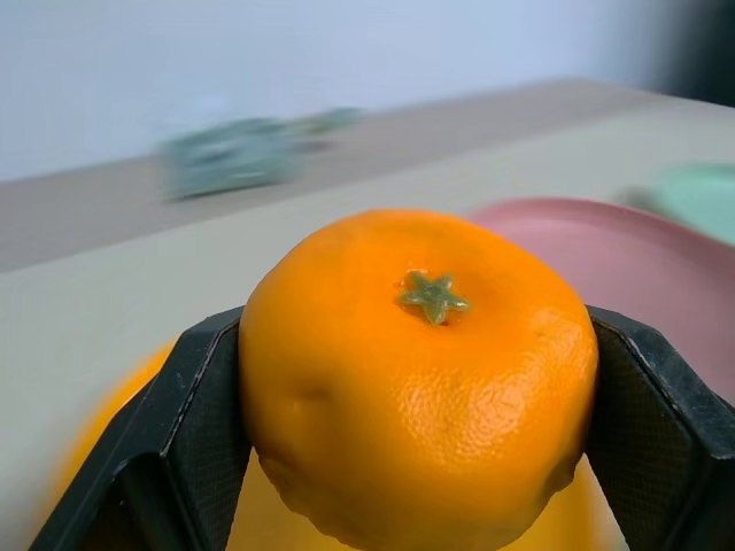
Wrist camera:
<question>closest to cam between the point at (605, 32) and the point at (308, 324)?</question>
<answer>The point at (308, 324)</answer>
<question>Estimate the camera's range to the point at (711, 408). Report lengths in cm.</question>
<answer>Approx. 6.1 cm</answer>
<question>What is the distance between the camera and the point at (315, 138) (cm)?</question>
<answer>Approx. 53.2 cm</answer>
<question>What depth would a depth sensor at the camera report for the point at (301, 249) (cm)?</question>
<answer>Approx. 8.5 cm</answer>
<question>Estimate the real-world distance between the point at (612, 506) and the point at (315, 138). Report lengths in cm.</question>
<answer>Approx. 50.9 cm</answer>
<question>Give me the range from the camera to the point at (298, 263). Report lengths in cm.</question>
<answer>Approx. 8.1 cm</answer>
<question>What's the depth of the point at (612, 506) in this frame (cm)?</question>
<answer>Approx. 7.6 cm</answer>
